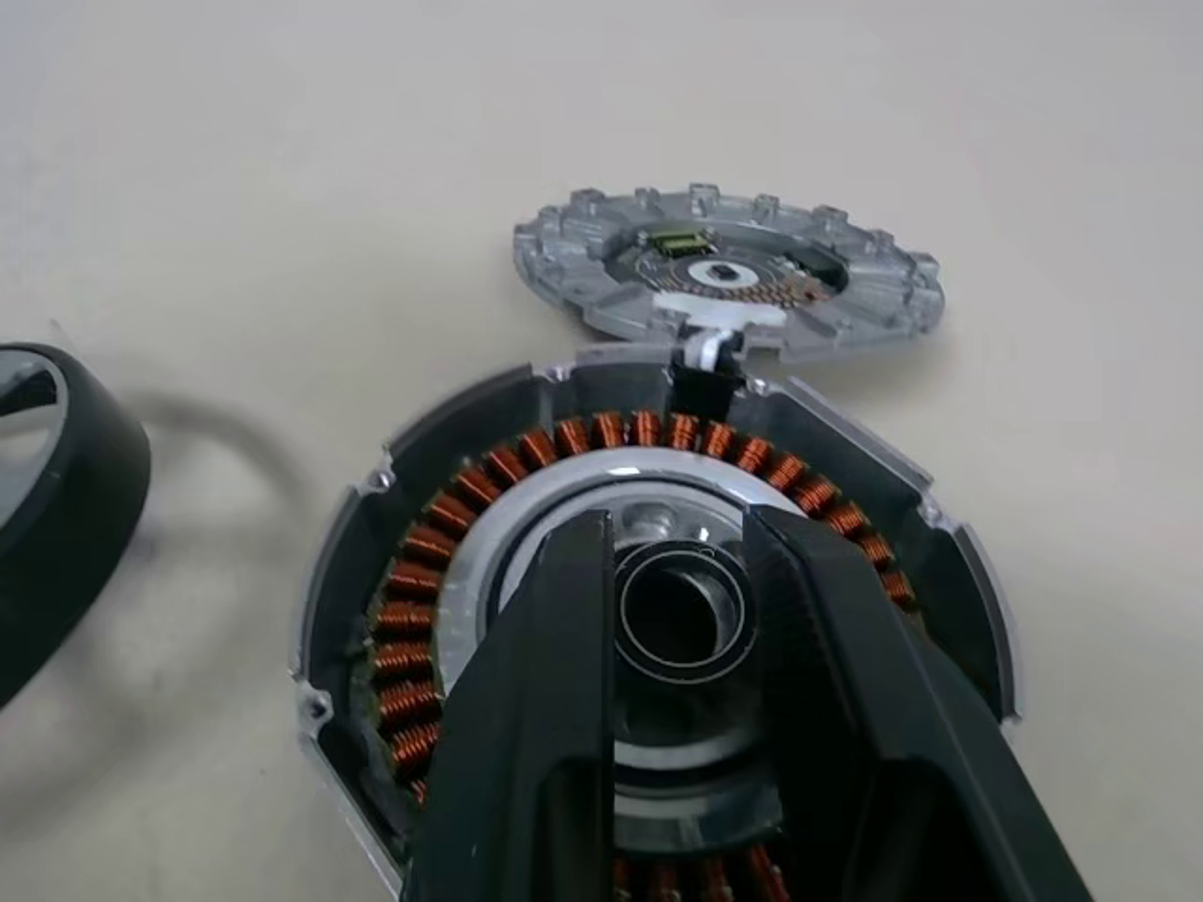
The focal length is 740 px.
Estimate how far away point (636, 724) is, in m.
0.091
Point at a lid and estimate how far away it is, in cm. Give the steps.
Pixel: (658, 267)
Edges: (513, 240), (941, 300)
Size in the image = √((941 - 513)² + (300 - 240)²) = 432 px
Physical size ≈ 8.8 cm
Distance = focal length × physical size / size in the image = 740 × 8.8 / 432 = 15.1 cm
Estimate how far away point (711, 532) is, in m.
0.111
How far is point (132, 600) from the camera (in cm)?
12.1
